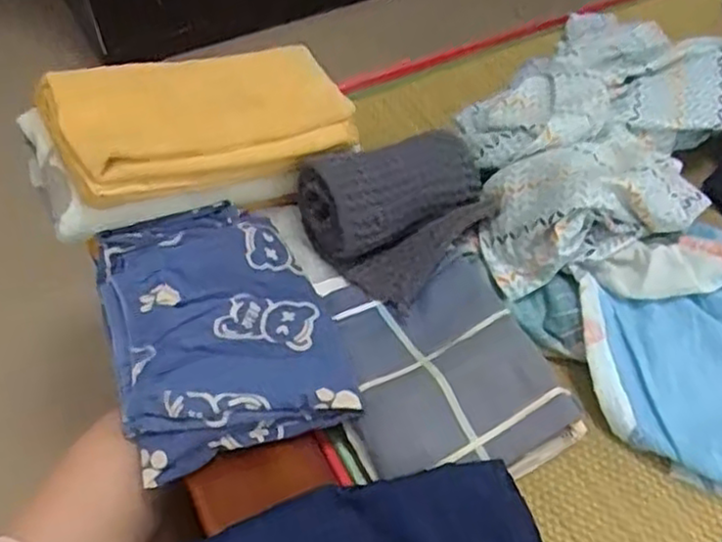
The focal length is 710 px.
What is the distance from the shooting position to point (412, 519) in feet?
1.92

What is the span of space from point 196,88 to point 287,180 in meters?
0.14

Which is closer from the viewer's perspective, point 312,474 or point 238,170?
point 312,474

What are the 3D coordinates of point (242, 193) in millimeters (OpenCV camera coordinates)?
(-130, -85, 783)

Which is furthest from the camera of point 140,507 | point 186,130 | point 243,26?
point 243,26

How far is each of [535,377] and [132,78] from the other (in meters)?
0.51

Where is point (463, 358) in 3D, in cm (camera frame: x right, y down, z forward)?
(10.0, 8.6, 70.0)

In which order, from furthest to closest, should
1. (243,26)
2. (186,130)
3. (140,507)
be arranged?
(243,26) → (186,130) → (140,507)

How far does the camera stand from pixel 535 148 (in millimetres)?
769

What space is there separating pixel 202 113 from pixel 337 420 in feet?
1.14

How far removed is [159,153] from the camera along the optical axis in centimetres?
70.9

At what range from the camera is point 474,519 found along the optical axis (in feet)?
1.95

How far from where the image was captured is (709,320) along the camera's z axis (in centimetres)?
71.0

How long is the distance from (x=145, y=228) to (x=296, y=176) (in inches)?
6.92

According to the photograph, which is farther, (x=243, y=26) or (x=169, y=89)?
(x=243, y=26)

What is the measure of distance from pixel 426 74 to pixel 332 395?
1.940 ft

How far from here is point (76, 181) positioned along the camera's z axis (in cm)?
66.9

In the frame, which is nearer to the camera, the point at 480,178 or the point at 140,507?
the point at 140,507

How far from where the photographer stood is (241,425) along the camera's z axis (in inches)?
24.17

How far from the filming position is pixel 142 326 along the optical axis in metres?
0.68

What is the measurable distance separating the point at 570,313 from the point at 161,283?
1.344 feet

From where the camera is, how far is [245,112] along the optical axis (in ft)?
2.51

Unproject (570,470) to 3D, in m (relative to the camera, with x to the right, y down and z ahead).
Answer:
(0.197, 0.187, 0.671)
